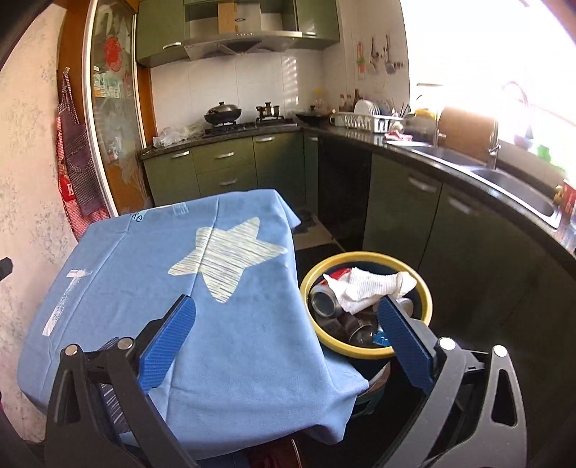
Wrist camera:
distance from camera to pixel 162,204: 62.0 in.
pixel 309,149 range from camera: 61.3 in.
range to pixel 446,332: 23.5 in.
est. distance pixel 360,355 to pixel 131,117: 73.2 in.
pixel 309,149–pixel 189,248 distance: 54.1 in.
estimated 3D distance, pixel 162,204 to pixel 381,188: 61.7 in.
